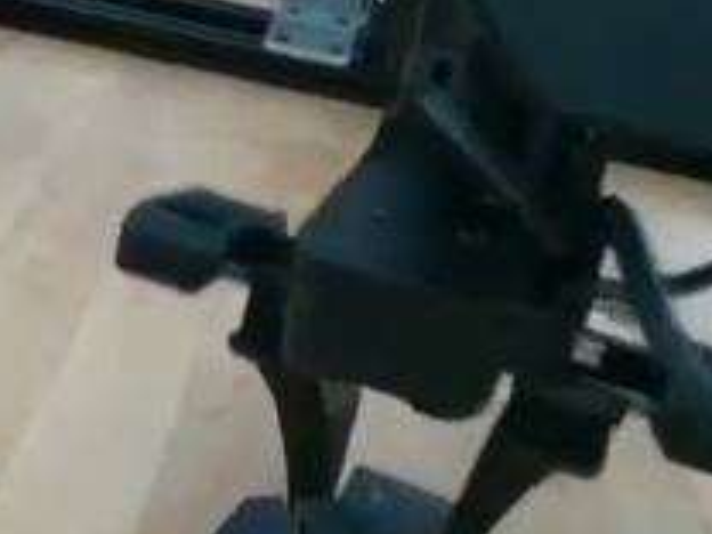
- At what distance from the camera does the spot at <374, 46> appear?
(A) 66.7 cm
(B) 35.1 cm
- A
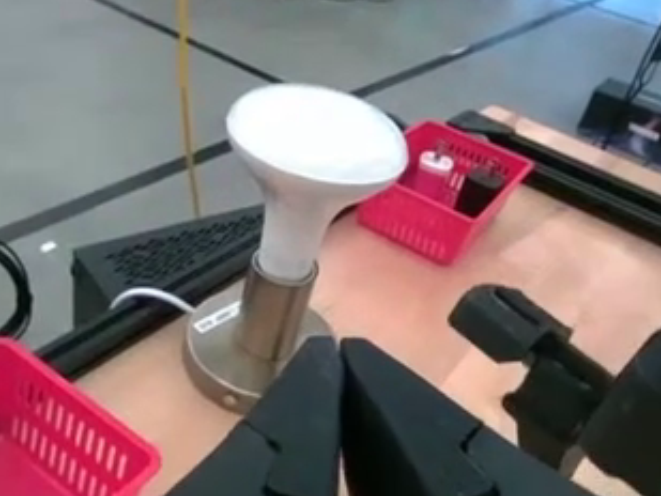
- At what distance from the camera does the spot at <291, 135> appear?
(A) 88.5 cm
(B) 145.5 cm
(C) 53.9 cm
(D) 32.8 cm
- D
